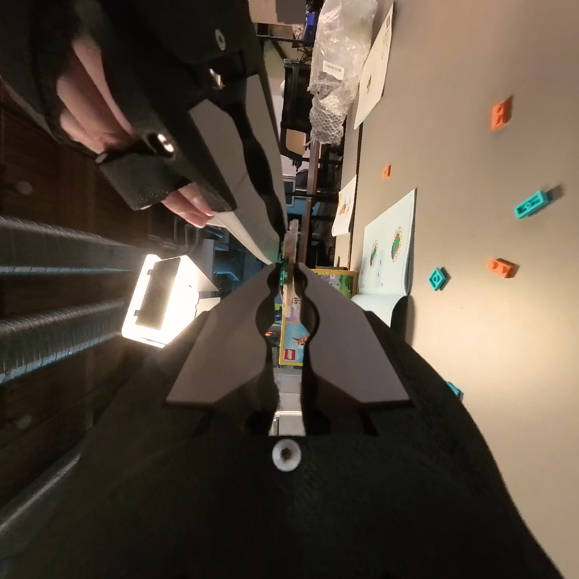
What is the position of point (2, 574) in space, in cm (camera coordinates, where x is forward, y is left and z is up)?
(95.5, 112.6, -112.0)

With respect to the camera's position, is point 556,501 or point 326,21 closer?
point 556,501

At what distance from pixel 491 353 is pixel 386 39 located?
528mm

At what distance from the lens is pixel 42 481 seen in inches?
84.46

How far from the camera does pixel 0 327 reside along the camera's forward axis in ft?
5.427

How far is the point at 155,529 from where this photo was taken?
4.1 centimetres

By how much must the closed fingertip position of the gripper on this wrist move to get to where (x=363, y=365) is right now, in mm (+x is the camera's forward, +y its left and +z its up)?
(-78, -22, -38)

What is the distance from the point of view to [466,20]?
0.728ft

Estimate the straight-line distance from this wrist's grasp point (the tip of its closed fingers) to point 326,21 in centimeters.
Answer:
60.4

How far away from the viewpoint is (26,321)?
183.4cm

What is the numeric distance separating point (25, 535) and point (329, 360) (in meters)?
1.801

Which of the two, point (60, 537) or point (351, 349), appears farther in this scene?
point (351, 349)

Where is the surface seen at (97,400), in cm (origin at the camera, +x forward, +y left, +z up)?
(321.0, 253.2, -146.8)

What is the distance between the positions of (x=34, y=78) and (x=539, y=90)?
26.2 cm

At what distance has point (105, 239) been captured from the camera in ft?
8.688

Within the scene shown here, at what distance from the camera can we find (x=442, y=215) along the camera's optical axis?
0.235 metres

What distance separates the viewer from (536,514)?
13.5 cm

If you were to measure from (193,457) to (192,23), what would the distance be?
0.433 feet

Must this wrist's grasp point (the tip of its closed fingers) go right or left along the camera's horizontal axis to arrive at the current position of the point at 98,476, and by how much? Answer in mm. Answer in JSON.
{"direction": "left", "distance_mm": 40}

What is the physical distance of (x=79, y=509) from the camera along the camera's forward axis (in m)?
0.046

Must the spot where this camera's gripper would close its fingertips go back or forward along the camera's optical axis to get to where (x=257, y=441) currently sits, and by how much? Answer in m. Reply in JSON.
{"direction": "back", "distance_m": 0.100}

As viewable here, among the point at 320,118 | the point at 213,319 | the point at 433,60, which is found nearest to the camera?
the point at 213,319

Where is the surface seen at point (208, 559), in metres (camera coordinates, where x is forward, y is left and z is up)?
(0.038, 0.013, -0.042)

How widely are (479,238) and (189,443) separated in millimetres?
229

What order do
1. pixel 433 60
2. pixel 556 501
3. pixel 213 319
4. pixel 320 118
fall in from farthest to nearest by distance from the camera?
pixel 320 118 → pixel 433 60 → pixel 556 501 → pixel 213 319

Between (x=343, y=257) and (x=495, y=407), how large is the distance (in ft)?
1.564
